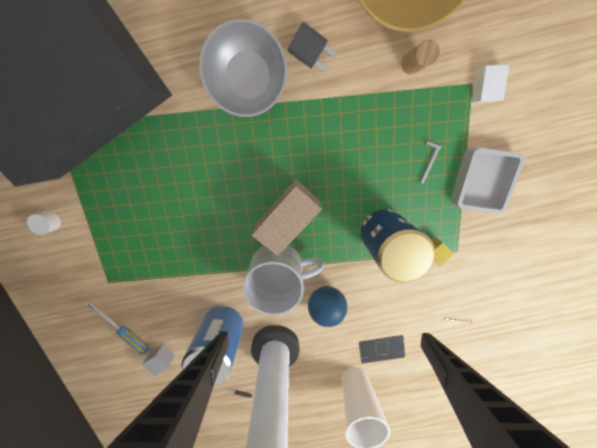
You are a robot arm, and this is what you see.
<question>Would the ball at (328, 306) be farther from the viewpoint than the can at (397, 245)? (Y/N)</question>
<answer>Y</answer>
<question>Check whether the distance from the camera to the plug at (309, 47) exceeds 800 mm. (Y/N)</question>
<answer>N</answer>
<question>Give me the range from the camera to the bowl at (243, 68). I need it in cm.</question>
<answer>38.5</answer>
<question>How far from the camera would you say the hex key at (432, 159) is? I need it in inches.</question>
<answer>16.6</answer>
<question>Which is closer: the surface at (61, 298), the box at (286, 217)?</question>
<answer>box at (286, 217)</answer>
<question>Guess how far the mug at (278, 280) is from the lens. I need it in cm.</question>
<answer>48.6</answer>
